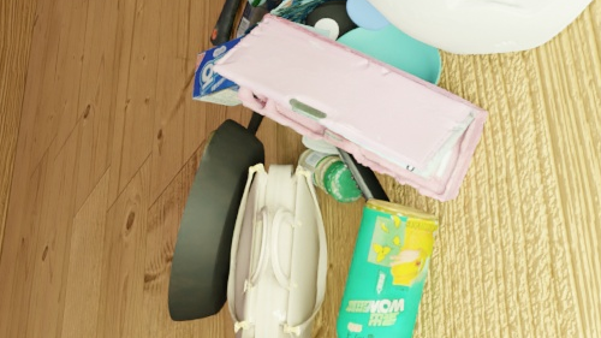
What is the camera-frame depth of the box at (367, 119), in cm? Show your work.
Edge pixels: (225, 51), (468, 169)
Actual size parallel to the image plane ≈ 23.6 cm
Apparent size = √((468 - 225)² + (169 - 51)²) = 270 px
Focal length ≈ 1100 px
Distance from the camera = focal length · actual size / apparent size = 1100 · 23.6 / 270 = 96.1 cm
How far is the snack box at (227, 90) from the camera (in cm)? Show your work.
Edge pixels: (193, 98), (327, 30)
Actual size parallel to the image plane ≈ 15.9 cm
Apparent size = √((327 - 193)² + (98 - 30)²) = 150 px
Distance from the camera = focal length · actual size / apparent size = 1100 · 15.9 / 150 = 116.6 cm
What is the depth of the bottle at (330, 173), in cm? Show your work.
Edge pixels: (309, 149), (351, 202)
Actual size parallel to the image plane ≈ 7.0 cm
Apparent size = √((351 - 309)² + (202 - 149)²) = 68 px
Distance from the camera = focal length · actual size / apparent size = 1100 · 7.0 / 68 = 113.2 cm
